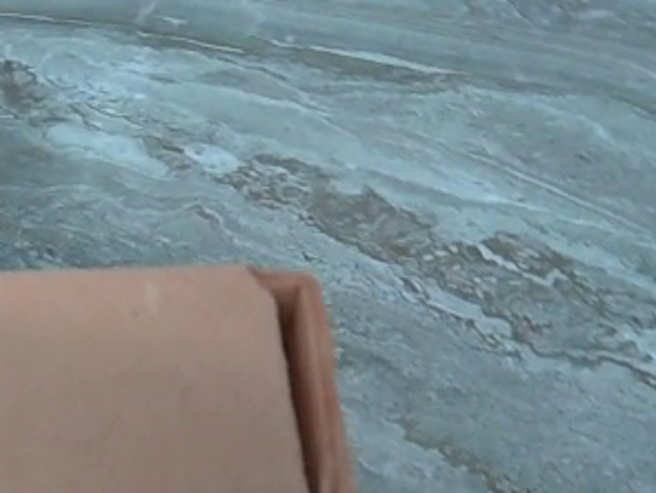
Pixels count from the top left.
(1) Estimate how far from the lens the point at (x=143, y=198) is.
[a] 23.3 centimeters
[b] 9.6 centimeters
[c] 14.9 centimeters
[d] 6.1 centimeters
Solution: a
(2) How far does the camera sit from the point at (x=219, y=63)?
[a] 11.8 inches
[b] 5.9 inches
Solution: a
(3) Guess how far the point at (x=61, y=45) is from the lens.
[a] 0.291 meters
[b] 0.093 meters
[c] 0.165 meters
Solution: a
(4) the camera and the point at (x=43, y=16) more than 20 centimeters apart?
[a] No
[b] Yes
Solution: b
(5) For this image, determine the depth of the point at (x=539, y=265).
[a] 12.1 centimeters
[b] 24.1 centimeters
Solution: b
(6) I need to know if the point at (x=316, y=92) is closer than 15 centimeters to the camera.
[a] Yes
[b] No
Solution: b
